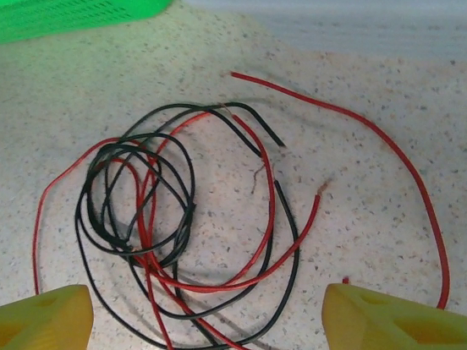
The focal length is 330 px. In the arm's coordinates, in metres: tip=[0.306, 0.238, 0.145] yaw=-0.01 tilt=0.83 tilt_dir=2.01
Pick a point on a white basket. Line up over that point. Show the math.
White basket: pixel (395, 14)
Where the gripper would land: (296, 284)
Offset right in the picture ≈ 0.061 m
Offset up in the picture ≈ 0.097 m
Picture right, in the arm's axes = (cos(yaw), sin(yaw)) = (cos(-0.01), sin(-0.01)) = (1.000, -0.010)
Picture up, in the arm's axes = (-sin(yaw), cos(yaw)) = (0.010, 1.000)
Move = offset right * picture right + offset up * picture up = 0.061 * (1.000, -0.010) + 0.097 * (0.010, 1.000) = (0.062, 0.096) m
Target = tip + move = (0.306, 0.238) + (0.062, 0.096) = (0.368, 0.334) m
Length of the move = sqrt(0.062^2 + 0.096^2) = 0.114 m
Lined up before moving (within 0.02 m)? 0.114 >= 0.02, so no
